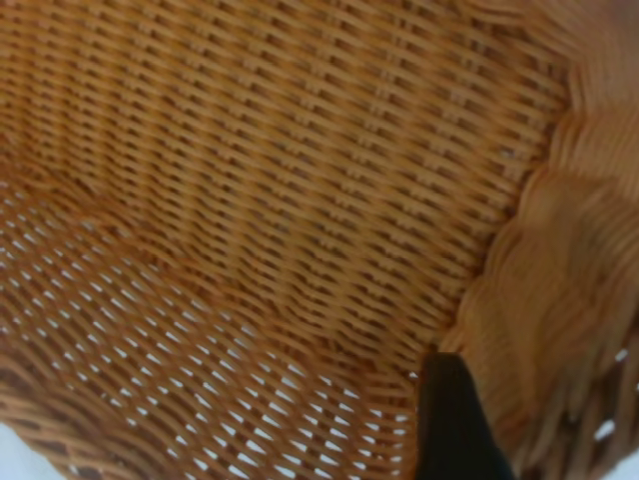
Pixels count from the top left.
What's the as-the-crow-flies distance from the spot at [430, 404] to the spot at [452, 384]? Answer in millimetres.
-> 7 millimeters.
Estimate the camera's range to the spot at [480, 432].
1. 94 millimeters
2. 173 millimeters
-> 1
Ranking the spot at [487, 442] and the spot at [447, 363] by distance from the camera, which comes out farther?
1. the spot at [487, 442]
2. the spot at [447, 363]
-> 2
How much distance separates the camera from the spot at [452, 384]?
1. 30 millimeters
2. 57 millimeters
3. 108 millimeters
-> 3
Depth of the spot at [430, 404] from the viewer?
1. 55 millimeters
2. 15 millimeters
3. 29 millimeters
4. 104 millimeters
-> 4
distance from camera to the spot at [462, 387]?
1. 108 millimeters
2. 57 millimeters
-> 1
